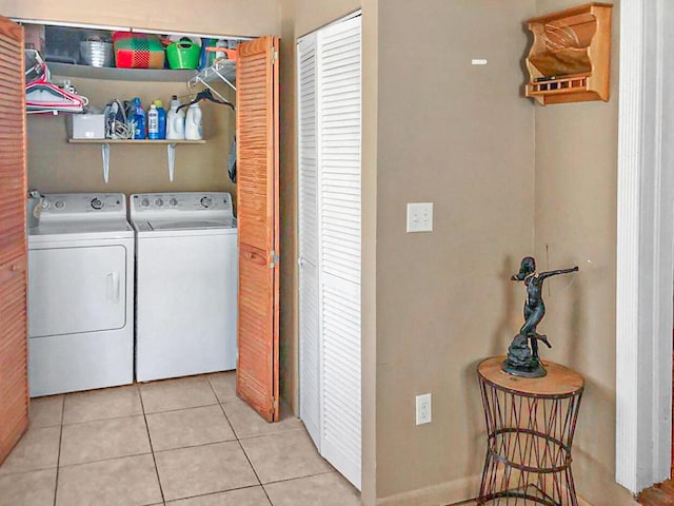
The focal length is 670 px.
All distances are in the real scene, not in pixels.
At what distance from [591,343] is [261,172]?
5.74 feet

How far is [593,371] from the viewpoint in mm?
2414

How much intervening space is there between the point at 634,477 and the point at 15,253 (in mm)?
2759

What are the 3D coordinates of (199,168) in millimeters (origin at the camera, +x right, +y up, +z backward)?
(-978, 603, -4738)

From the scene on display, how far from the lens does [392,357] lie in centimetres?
247

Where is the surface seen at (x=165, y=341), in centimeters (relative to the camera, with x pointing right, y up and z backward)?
(-102, -53, -399)

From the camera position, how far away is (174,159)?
4652 mm

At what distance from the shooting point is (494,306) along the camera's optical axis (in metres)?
2.65

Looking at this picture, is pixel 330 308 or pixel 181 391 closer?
pixel 330 308

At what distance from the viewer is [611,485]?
236 centimetres

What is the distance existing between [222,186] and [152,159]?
52 cm

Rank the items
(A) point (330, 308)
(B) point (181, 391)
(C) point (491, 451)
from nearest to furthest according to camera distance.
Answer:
(C) point (491, 451) < (A) point (330, 308) < (B) point (181, 391)

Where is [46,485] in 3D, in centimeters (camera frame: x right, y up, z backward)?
(-120, -96, -276)

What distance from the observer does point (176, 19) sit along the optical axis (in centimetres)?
332

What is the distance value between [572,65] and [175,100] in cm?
285

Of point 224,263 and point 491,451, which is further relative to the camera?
point 224,263

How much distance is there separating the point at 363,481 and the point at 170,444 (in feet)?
3.52

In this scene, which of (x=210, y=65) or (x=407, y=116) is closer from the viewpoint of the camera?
(x=407, y=116)

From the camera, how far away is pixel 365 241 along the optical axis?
247 cm

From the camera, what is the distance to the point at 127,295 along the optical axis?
153 inches

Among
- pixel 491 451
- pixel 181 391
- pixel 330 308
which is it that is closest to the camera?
pixel 491 451

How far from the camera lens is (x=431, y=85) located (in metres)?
2.44

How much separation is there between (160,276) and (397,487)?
6.74 feet
